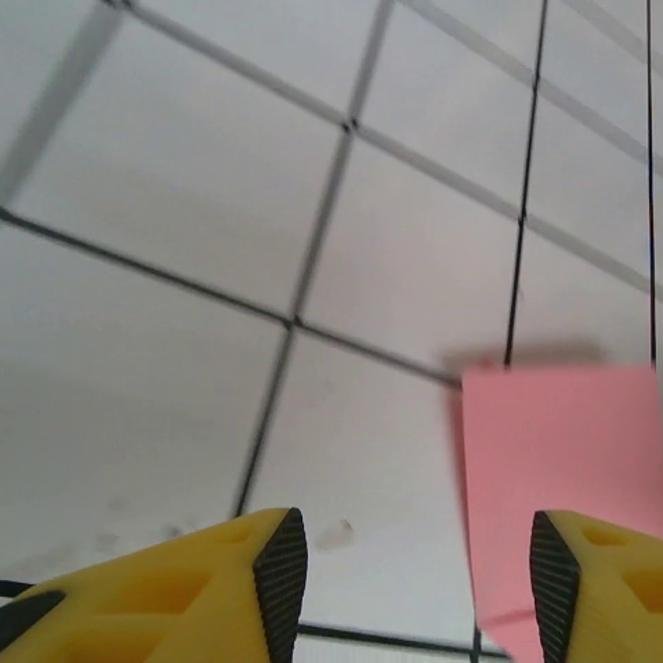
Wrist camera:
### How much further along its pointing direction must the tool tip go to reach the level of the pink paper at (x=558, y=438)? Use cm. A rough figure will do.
12 cm

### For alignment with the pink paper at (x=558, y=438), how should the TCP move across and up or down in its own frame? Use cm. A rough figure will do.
Right 6 cm; down 7 cm

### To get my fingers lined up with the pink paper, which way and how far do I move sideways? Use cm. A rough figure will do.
Right 6 cm

